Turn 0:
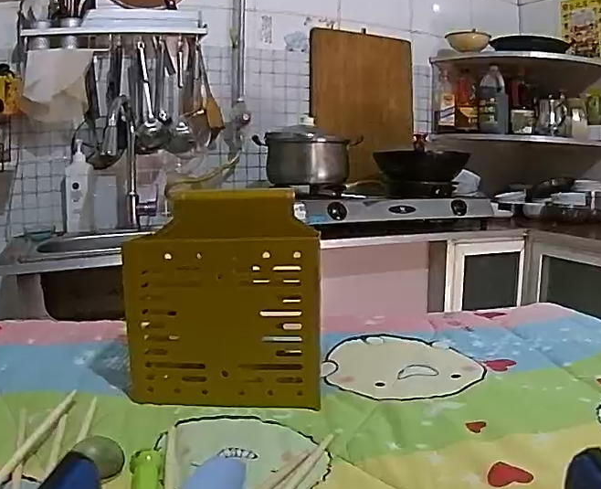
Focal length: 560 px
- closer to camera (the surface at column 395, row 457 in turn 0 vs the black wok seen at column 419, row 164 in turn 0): surface at column 395, row 457 in turn 0
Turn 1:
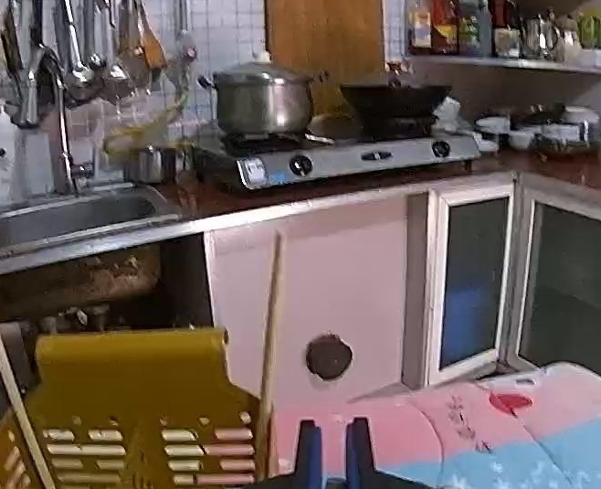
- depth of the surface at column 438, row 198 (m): 1.40
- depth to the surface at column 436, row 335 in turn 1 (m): 1.52
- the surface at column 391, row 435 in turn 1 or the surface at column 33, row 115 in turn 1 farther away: surface at column 33, row 115 in turn 1
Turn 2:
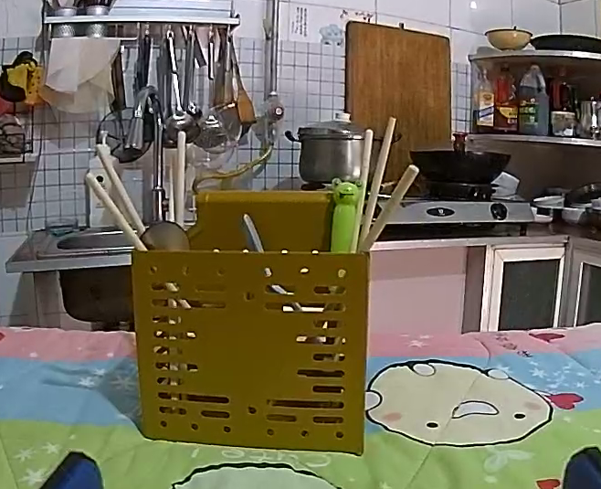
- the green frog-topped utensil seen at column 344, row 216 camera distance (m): 0.40
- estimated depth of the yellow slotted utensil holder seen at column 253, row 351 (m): 0.35
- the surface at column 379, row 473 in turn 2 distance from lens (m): 0.31
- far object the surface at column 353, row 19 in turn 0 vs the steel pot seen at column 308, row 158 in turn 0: surface at column 353, row 19 in turn 0
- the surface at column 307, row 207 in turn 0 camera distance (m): 1.46
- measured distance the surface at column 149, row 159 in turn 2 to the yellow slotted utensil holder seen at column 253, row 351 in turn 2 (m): 1.40
